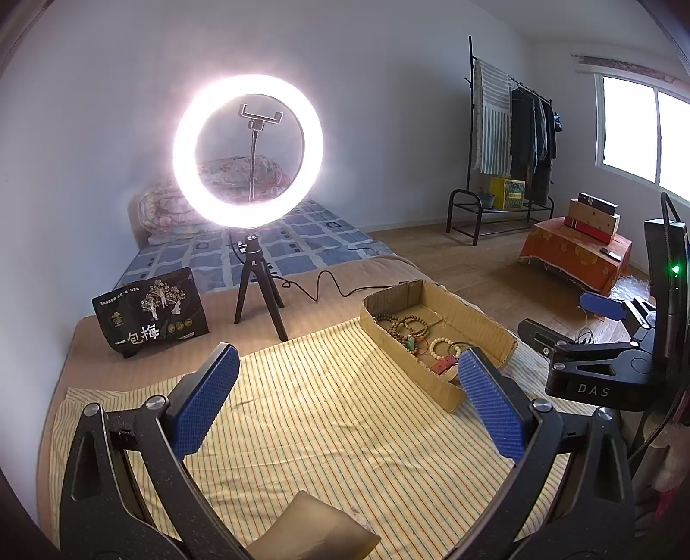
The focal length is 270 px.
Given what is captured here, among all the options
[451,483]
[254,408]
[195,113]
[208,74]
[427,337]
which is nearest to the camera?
[451,483]

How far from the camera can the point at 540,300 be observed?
1140 mm

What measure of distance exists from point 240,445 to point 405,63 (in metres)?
2.288

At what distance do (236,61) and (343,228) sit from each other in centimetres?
127.5

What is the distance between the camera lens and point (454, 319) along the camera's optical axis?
49.8 cm

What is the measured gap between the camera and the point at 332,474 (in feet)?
0.834

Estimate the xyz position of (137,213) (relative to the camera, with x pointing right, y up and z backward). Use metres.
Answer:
(-0.944, 0.263, -0.909)

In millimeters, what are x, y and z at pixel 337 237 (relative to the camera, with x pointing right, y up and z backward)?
(-34, 137, -1051)

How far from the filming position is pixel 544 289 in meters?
1.243

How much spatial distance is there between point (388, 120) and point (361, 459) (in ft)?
6.554

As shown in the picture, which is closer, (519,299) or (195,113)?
(195,113)

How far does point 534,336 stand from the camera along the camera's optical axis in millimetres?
151

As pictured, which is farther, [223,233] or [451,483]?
[223,233]

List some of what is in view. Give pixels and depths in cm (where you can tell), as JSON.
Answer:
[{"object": "glowing ring light", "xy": [248, 150]}, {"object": "glossy black bag", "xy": [151, 312], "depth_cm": 40.8}]

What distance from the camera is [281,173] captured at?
118.0 cm

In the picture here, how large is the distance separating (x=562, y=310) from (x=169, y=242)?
199.0 cm

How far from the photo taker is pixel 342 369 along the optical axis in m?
0.419

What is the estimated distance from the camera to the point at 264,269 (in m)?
0.476
